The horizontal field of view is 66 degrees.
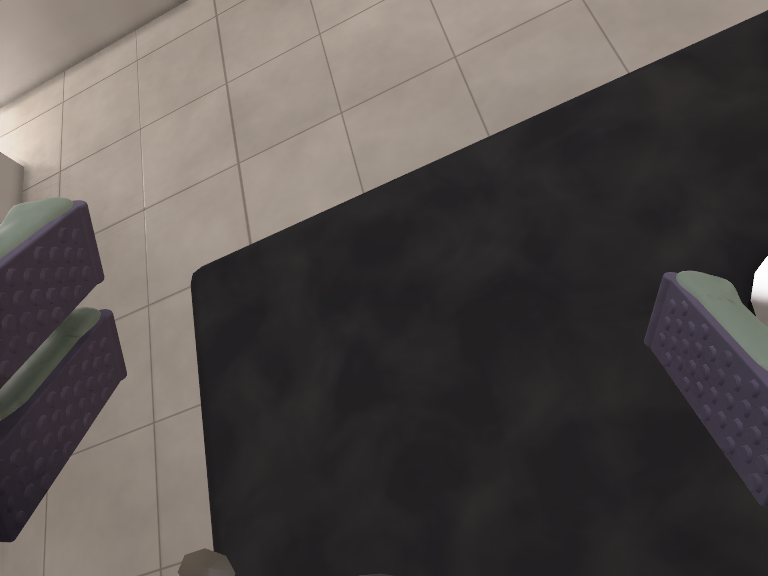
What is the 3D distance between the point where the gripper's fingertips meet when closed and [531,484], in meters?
0.182

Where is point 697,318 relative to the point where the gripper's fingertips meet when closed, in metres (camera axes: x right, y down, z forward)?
(0.061, 0.003, -0.018)

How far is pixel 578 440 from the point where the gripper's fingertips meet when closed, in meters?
0.182

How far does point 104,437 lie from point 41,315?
4.627ft

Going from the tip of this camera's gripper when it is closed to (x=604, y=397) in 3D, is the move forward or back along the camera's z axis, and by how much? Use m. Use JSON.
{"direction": "forward", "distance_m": 0.146}

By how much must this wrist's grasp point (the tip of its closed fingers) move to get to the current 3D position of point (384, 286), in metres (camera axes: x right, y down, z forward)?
(0.001, -0.003, 0.213)

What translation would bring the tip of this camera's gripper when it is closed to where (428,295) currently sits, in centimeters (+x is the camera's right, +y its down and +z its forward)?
(2.5, 0.2, 20.0)

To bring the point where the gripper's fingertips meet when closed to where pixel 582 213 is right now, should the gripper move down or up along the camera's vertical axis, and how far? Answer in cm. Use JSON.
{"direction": "up", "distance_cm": 4.2}

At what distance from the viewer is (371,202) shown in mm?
373

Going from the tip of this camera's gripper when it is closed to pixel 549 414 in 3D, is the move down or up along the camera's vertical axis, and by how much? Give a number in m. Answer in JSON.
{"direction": "down", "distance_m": 0.058}

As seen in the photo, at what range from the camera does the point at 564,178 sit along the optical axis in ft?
1.082

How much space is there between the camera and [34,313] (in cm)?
10.5

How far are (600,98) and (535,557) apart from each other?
24.7 centimetres

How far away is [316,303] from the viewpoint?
35.9cm

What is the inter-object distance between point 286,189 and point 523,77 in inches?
23.59

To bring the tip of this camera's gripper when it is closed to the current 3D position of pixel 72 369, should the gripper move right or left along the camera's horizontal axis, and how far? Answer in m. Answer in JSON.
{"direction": "left", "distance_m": 0.061}

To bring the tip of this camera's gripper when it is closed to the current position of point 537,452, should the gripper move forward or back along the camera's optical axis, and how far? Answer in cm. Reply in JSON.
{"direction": "forward", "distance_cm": 14.7}

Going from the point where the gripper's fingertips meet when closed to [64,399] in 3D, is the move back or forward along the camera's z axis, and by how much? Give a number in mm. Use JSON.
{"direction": "back", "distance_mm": 18}

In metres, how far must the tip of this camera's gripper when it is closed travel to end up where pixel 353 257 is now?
0.231

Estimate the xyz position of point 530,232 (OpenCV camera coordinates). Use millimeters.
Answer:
(80, -30, 325)
